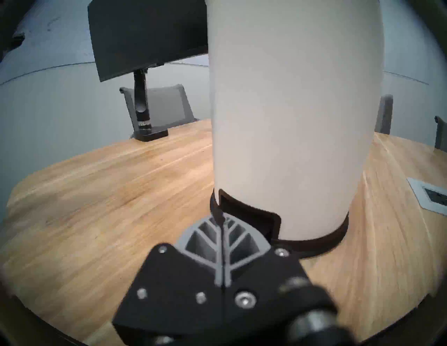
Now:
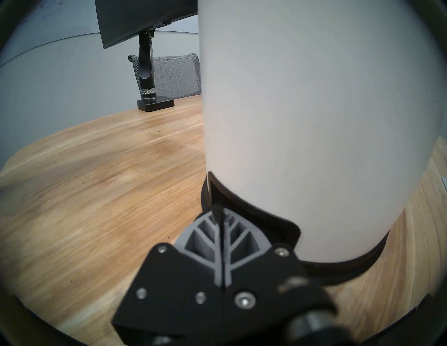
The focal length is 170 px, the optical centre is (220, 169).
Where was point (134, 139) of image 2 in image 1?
[141, 167]
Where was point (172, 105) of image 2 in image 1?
[167, 134]
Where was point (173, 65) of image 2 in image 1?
[162, 96]
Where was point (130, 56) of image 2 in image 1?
[121, 89]
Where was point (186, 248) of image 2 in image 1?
on the gripper
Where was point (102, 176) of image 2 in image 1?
[123, 199]
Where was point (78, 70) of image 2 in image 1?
[67, 100]
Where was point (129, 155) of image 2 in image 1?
[141, 181]
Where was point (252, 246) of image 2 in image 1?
on the gripper
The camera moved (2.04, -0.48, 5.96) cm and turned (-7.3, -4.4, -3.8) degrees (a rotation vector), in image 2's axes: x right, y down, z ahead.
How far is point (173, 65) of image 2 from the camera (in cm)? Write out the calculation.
In image 1: (162, 96)
Lens distortion: too large to triangulate
Depth by eye ≈ 96.8 cm
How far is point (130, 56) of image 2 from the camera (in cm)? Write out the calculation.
In image 1: (121, 89)
Lens distortion: too large to triangulate
Depth by eye ≈ 76.3 cm
